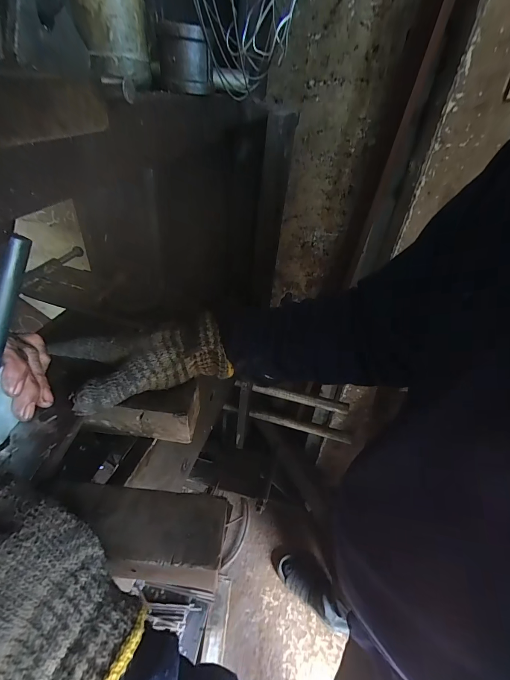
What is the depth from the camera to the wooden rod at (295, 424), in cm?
76.6
